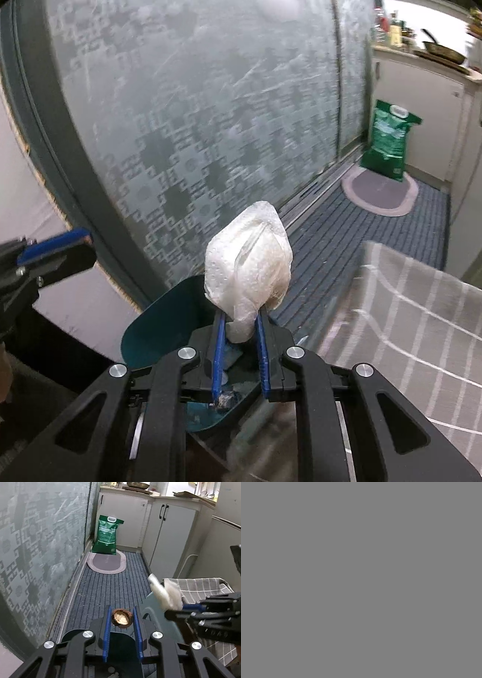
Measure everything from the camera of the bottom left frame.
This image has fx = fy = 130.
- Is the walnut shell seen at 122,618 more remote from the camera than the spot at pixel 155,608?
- no
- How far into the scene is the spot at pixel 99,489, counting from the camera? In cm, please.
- The depth is 116.6 cm.
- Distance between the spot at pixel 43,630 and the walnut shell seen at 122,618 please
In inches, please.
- 17.1 in
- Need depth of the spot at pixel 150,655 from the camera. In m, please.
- About 0.067 m.
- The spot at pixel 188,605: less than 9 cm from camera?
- no
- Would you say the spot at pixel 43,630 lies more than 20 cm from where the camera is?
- yes
